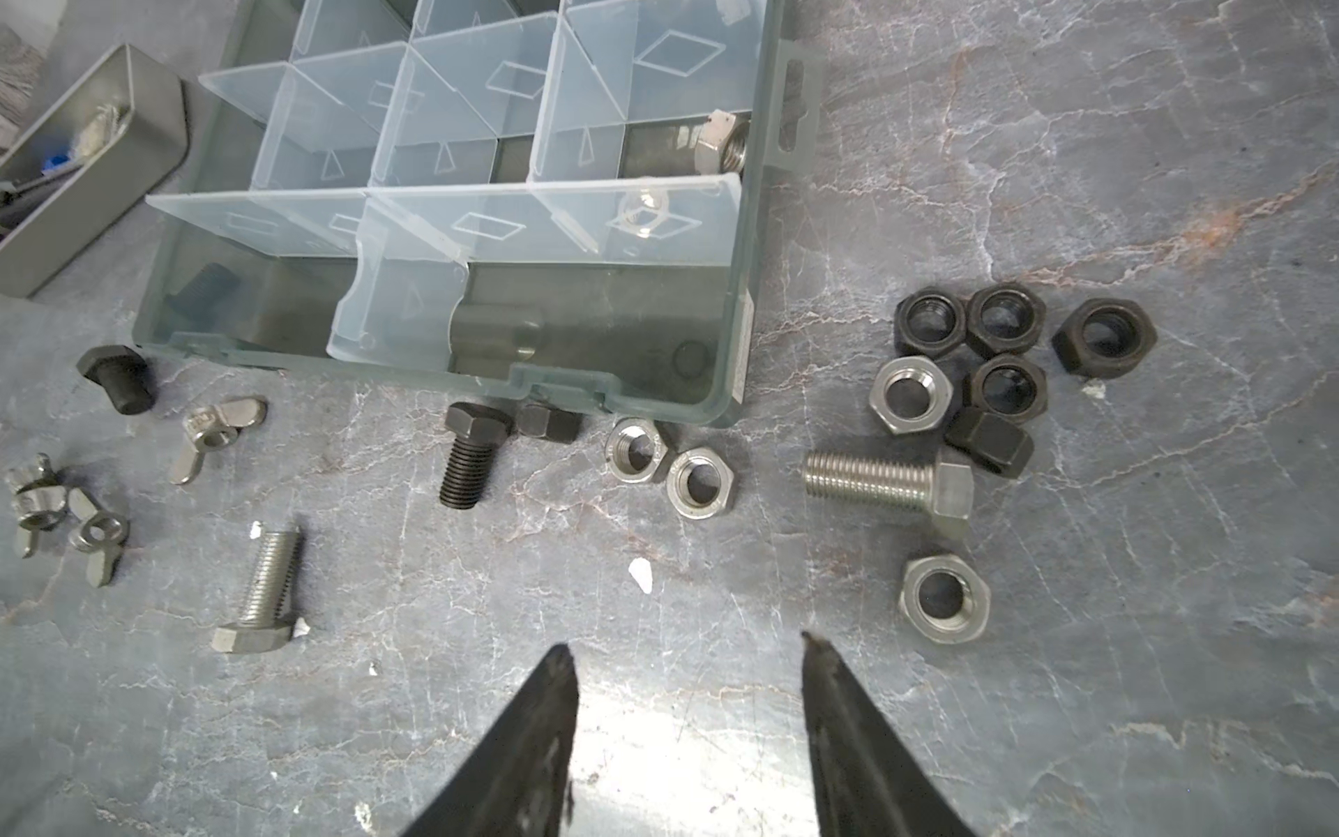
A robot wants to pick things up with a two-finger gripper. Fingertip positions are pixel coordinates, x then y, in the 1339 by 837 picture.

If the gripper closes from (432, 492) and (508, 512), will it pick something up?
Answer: Yes

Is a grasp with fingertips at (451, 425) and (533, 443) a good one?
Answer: No

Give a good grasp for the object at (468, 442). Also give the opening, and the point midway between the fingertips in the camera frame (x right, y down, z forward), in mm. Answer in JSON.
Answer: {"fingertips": [[427, 476], [527, 480]], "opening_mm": 53, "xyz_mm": [-92, 31, 206]}

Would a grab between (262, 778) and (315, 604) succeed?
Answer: No

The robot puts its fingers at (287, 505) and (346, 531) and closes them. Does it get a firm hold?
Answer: No

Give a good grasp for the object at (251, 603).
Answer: [[236, 611], [318, 610]]

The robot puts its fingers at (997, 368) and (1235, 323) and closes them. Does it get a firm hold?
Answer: No

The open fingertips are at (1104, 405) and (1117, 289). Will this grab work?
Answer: Yes

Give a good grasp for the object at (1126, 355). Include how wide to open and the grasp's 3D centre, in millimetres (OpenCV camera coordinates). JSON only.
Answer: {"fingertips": [[1098, 248], [1098, 445]], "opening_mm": 61, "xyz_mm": [129, -17, 149]}

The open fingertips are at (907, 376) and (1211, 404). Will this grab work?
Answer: No

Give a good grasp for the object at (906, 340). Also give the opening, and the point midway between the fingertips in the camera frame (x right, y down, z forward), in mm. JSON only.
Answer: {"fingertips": [[818, 392], [1076, 497]], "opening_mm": 80, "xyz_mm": [81, 12, 155]}

